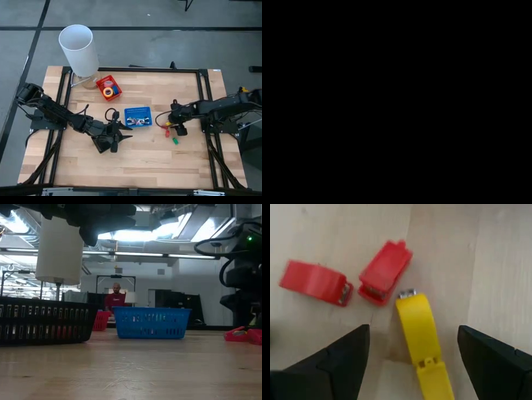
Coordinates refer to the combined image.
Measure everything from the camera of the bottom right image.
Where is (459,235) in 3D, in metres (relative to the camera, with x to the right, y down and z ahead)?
(0.038, -0.043, 0.124)

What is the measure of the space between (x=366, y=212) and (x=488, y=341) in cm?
10.6

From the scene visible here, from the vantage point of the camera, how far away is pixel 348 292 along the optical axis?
0.112 meters

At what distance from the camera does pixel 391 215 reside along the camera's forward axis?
0.124 m

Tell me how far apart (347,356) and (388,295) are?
0.148ft

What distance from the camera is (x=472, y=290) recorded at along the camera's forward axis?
11.8 cm

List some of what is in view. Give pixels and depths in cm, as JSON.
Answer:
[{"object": "yellow stapler", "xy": [423, 347], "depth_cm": 10.1}]

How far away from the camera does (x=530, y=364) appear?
0.064 meters

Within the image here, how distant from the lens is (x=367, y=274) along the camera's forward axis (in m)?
0.094

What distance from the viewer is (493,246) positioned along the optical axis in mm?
123

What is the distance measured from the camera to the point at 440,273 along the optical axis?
4.68 inches

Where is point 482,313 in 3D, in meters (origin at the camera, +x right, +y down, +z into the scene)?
(0.049, 0.007, 0.115)

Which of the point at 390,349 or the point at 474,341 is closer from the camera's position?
the point at 474,341

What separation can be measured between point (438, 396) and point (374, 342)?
0.151ft

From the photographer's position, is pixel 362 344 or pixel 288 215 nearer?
pixel 362 344

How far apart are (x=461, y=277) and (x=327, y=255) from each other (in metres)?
0.086

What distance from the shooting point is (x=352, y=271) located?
117 mm
